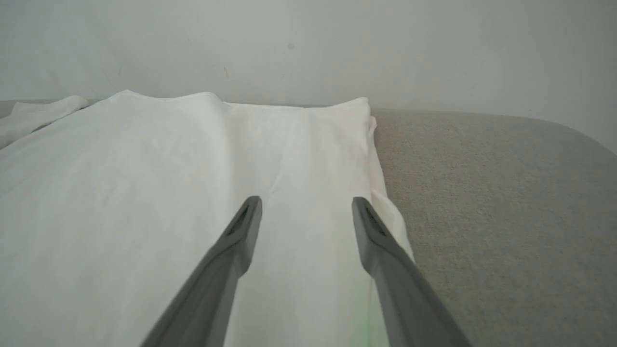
Operator: Which is the more distant of the cloth at (144, 192) and the pale wall at (309, 48)?
Robot: the pale wall
Operator: Can you tell if the point at (328, 62) is more than 0.2 metres away from the camera? (Y/N)
Robot: Y
Operator: Distance, the pale wall at (309, 48) to the cloth at (144, 192) in meters?
Robot: about 0.330 metres
Operator: The point at (251, 146) — depth in meters?
Robot: about 0.228 metres
Operator: Between the point at (93, 166) and the point at (478, 53), how much farther out is the latter in meters?
Robot: about 0.148 metres
